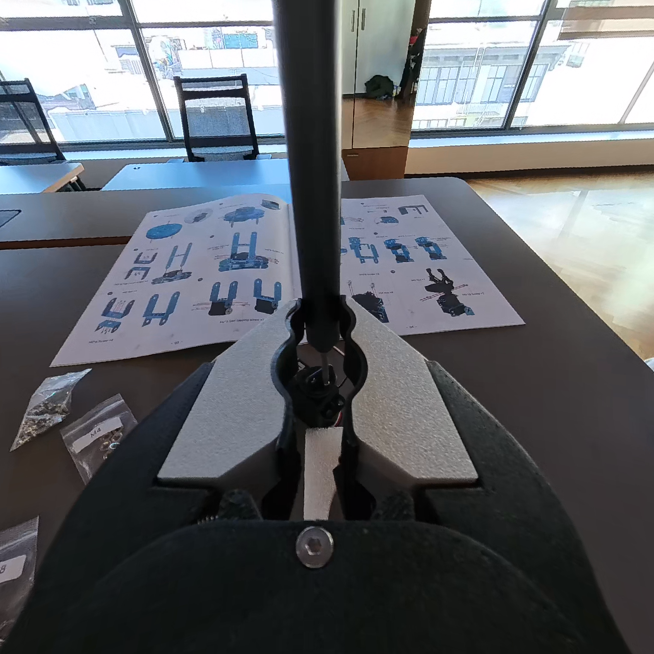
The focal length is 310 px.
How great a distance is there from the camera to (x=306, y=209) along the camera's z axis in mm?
100

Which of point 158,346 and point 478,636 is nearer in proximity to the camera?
point 478,636

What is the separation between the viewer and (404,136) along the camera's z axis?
8.540 ft

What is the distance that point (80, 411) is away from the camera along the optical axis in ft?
0.746

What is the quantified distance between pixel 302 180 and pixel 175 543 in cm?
9.3

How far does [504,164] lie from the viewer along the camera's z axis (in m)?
3.181

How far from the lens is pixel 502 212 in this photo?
2.756 m

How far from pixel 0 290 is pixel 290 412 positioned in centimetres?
42.5

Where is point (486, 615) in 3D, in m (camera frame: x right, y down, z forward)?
(0.022, 0.040, 0.043)

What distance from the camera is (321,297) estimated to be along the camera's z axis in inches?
4.89

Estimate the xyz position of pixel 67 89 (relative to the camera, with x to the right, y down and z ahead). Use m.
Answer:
(-2.268, -2.078, 2.723)

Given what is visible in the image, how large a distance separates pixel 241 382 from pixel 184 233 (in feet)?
1.239

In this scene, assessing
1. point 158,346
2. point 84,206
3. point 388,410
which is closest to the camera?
point 388,410

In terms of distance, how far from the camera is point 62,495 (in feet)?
0.613

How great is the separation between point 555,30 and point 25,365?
423.5 cm

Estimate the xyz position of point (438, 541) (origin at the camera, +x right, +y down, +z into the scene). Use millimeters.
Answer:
(18, 35, 51)

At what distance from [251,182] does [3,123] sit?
177.1 centimetres

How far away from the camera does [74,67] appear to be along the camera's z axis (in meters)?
2.621

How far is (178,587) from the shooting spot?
4.5cm

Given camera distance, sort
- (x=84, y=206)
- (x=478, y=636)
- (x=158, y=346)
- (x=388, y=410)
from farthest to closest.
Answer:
(x=84, y=206) → (x=158, y=346) → (x=388, y=410) → (x=478, y=636)

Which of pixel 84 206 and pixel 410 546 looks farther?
pixel 84 206

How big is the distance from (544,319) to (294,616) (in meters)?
0.326
